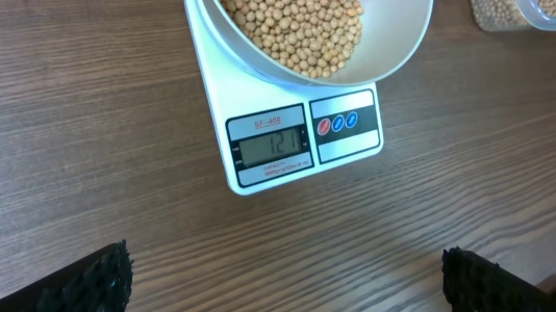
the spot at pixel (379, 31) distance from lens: 10.1 inches
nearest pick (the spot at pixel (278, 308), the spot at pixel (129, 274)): The spot at pixel (129, 274)
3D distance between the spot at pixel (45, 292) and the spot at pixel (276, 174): 8.4 inches
